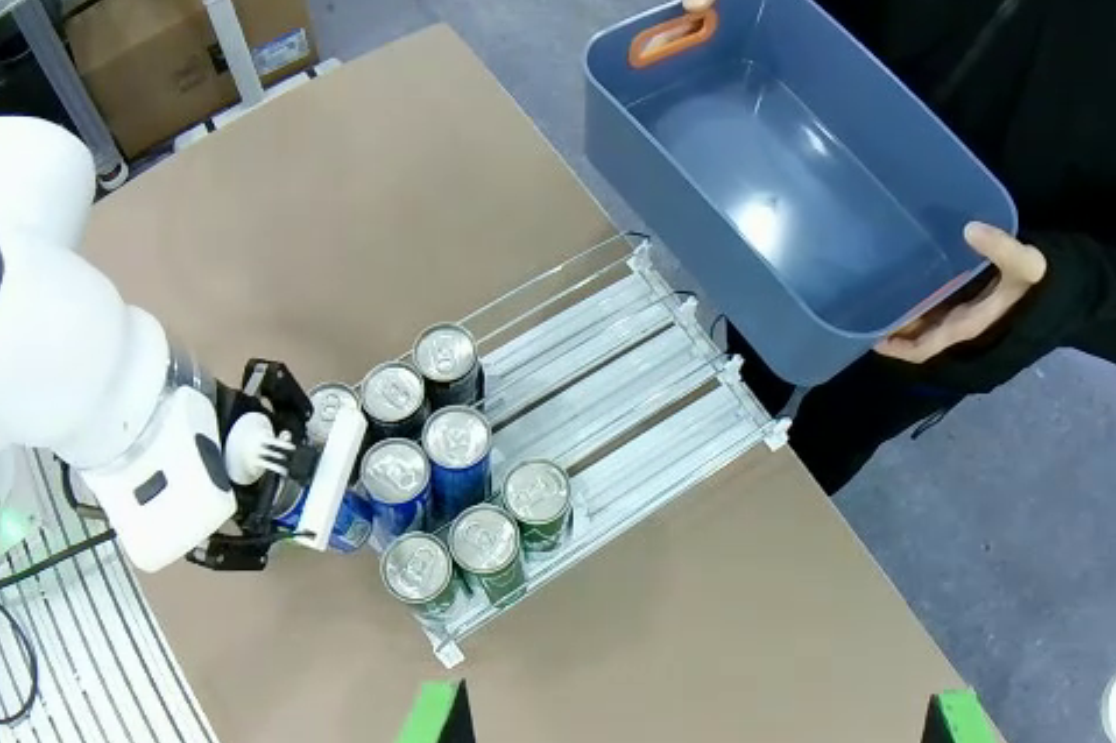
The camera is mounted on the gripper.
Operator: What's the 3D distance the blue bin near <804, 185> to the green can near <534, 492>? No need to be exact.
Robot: 31 cm
